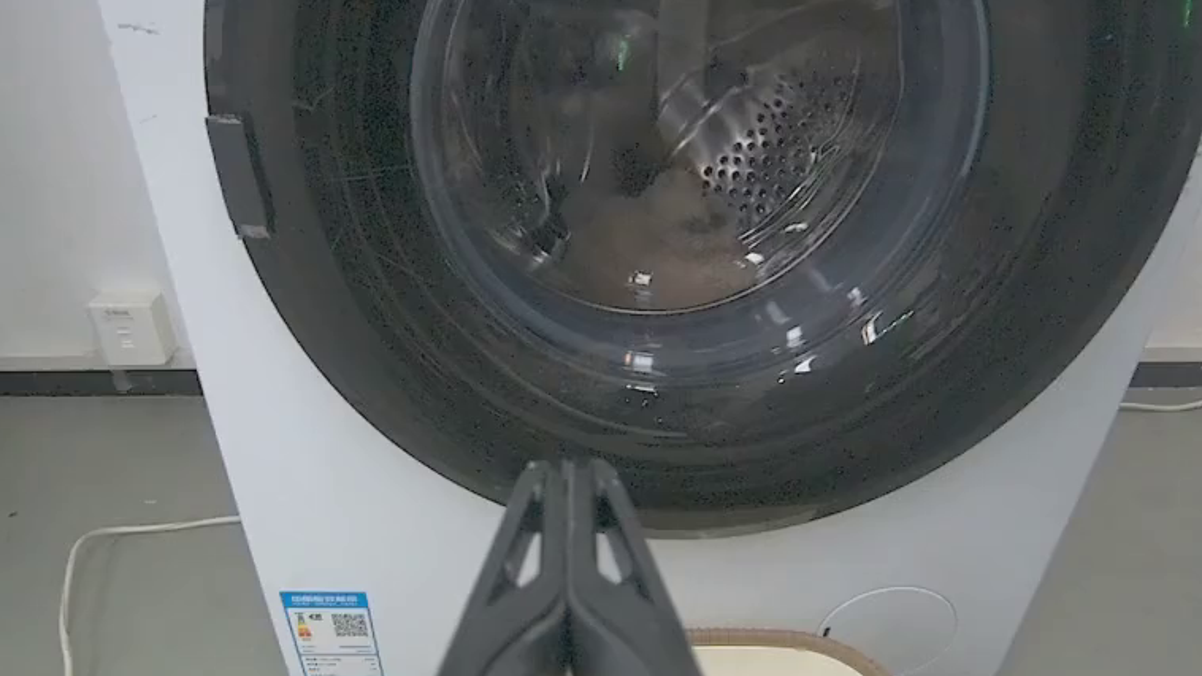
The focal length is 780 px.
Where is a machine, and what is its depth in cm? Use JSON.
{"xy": [679, 178], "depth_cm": 47.3}
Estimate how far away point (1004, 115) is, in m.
0.391
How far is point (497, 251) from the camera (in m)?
0.485
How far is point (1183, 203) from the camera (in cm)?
44.0
